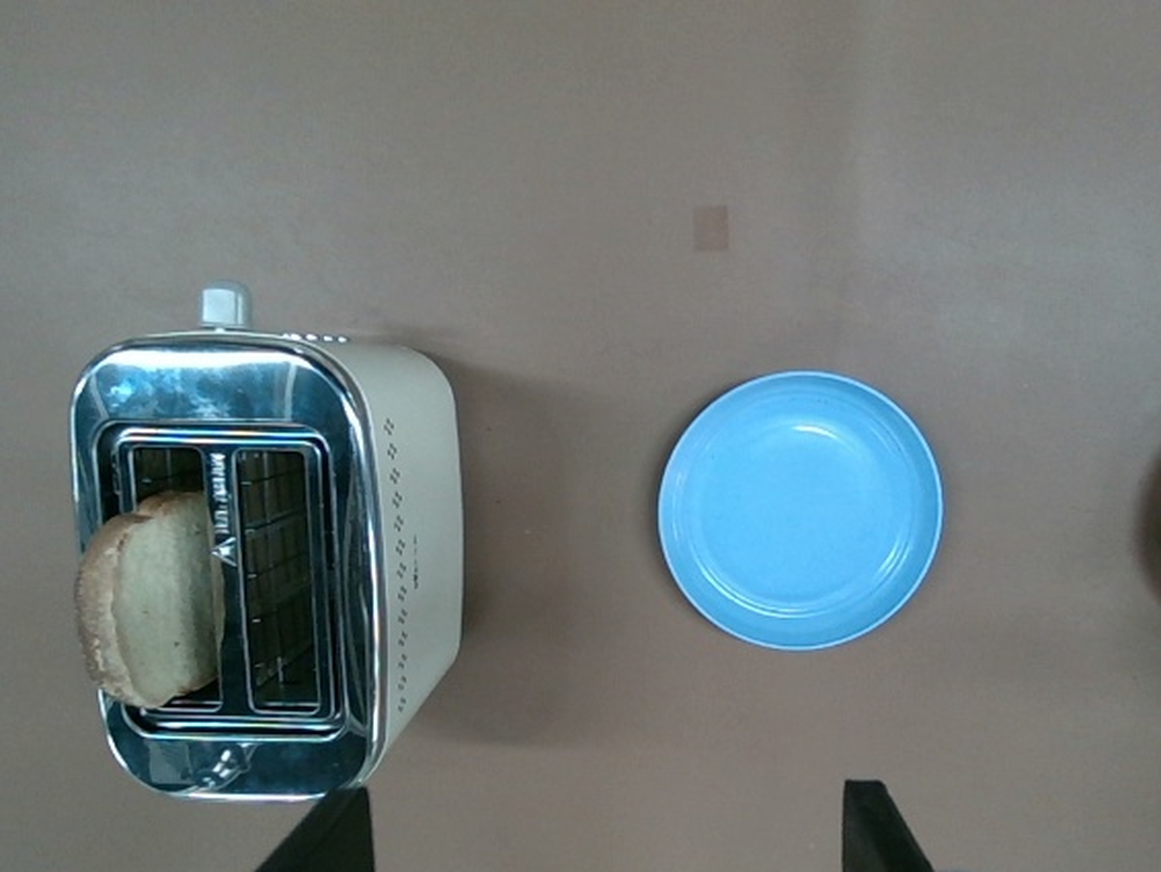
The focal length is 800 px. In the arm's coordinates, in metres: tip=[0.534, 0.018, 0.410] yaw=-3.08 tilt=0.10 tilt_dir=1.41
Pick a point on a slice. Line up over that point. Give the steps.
Slice: at (148, 593)
Where the gripper would land: (660, 486)
Gap right in the image ≈ -0.246 m
Gap up in the image ≈ -0.018 m
Image right, in the arm's axes = (cos(yaw), sin(yaw)) = (cos(-3.08), sin(-3.08)) = (-0.998, -0.062)
Image up, in the arm's axes = (-sin(yaw), cos(yaw)) = (0.062, -0.998)
Move = gap right × image right + gap up × image up = -0.246 × (-0.998, -0.062) + (-0.018) × (0.062, -0.998) = (0.244, 0.033) m
Target = tip + move = (0.534, 0.018) + (0.244, 0.033) = (0.778, 0.051) m
Length of the move = √(0.244² + 0.033²) = 0.246 m
Lined up before the move (within 0.02 m)? 0.246 ≥ 0.02, so no
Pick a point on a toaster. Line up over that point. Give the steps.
Toaster: at (316, 440)
Where the gripper would land: (660, 486)
Gap right in the image ≈ -0.164 m
Gap up in the image ≈ 0.053 m
Image right, in the arm's axes = (cos(yaw), sin(yaw)) = (cos(-3.08), sin(-3.08)) = (-0.998, -0.062)
Image up, in the arm's axes = (-sin(yaw), cos(yaw)) = (0.062, -0.998)
Move = gap right × image right + gap up × image up = -0.164 × (-0.998, -0.062) + 0.053 × (0.062, -0.998) = (0.167, -0.043) m
Target = tip + move = (0.534, 0.018) + (0.167, -0.043) = (0.701, -0.025) m
Length of the move = √(0.167² + (-0.043)²) = 0.172 m
Lined up before the move (within 0.02 m)? 0.172 ≥ 0.02, so no
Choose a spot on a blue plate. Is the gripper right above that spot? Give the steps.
Blue plate: at (801, 511)
Where the gripper would land: (660, 486)
Gap right in the image ≈ 0.101 m
Gap up in the image ≈ -0.023 m
Image right, in the arm's axes = (cos(yaw), sin(yaw)) = (cos(-3.08), sin(-3.08)) = (-0.998, -0.062)
Image up, in the arm's axes = (-sin(yaw), cos(yaw)) = (0.062, -0.998)
Move = gap right × image right + gap up × image up = 0.101 × (-0.998, -0.062) + (-0.023) × (0.062, -0.998) = (-0.102, 0.017) m
Target = tip + move = (0.534, 0.018) + (-0.102, 0.017) = (0.432, 0.035) m
Length of the move = √((-0.102)² + 0.017²) = 0.103 m
Lined up (within 0.02 m)? 0.103 ≥ 0.02, so no
